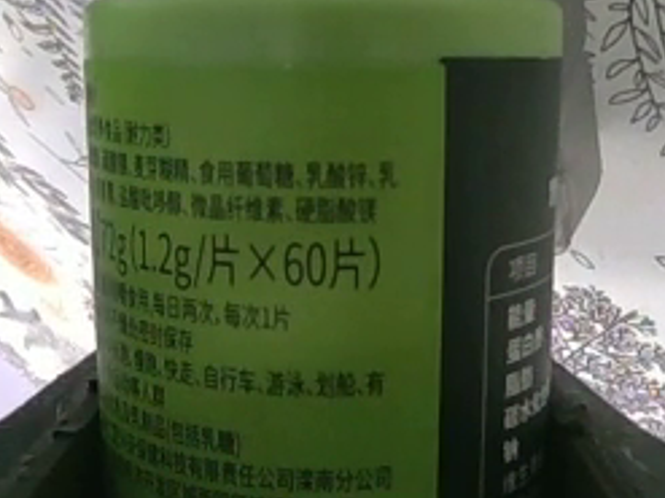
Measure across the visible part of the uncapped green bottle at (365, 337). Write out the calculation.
Real size ≈ 4.4 cm
Opposite edges: (98, 337), (547, 337)
Apparent size = 547 − 98 = 449 px
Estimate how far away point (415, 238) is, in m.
0.091
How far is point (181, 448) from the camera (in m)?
0.096
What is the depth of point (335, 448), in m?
0.093
